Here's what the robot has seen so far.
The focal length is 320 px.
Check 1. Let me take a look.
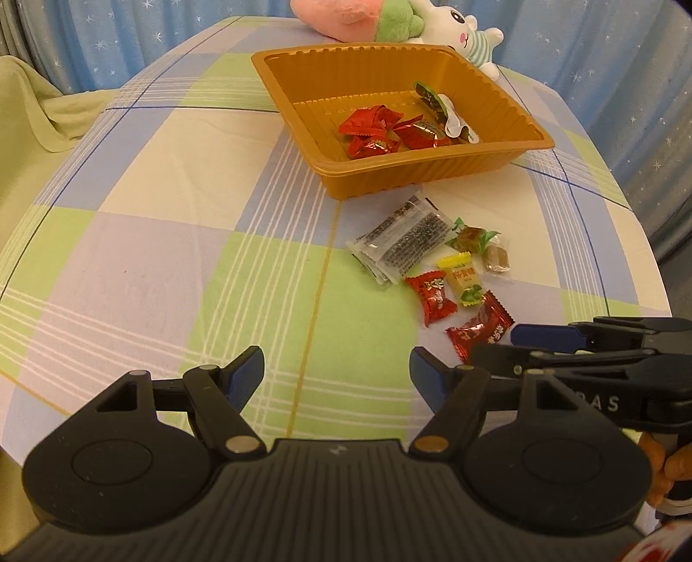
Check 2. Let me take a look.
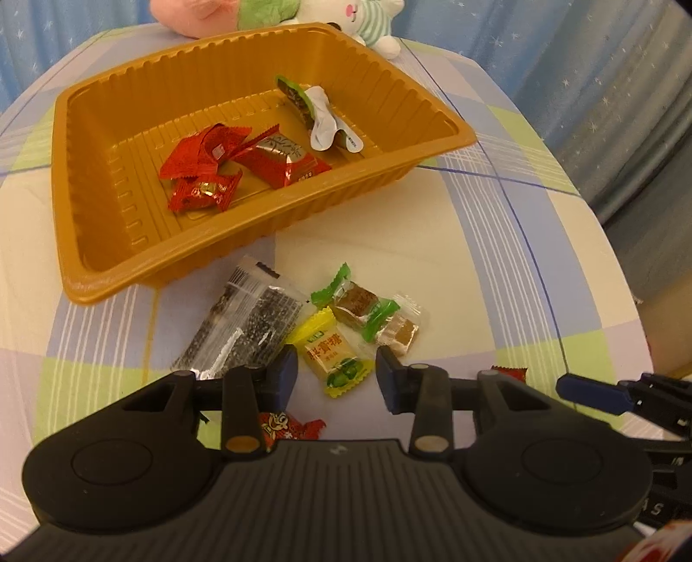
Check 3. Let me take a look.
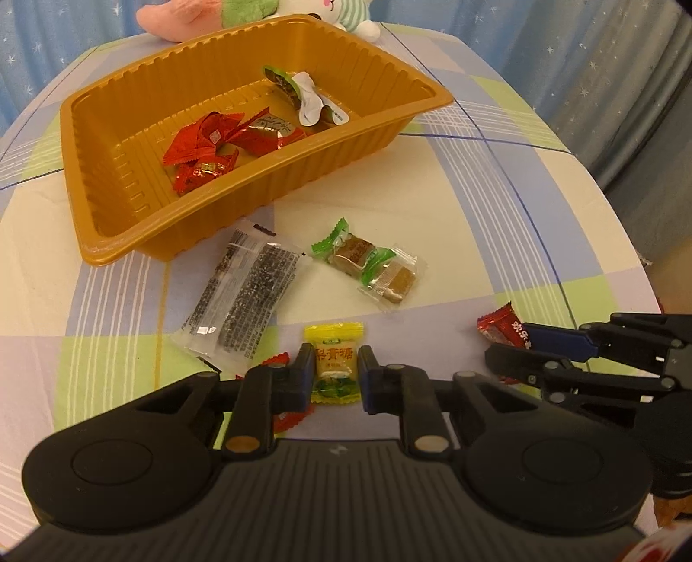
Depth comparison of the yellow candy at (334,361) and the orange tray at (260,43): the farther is the orange tray.
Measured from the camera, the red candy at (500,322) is 18.0 cm away.
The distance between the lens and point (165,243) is 16.8 cm.
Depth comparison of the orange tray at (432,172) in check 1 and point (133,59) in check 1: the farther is point (133,59) in check 1.
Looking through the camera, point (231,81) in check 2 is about 25.3 cm away.
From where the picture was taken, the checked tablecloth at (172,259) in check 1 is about 22.5 cm away.
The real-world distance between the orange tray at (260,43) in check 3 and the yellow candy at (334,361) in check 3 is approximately 31.5 cm.
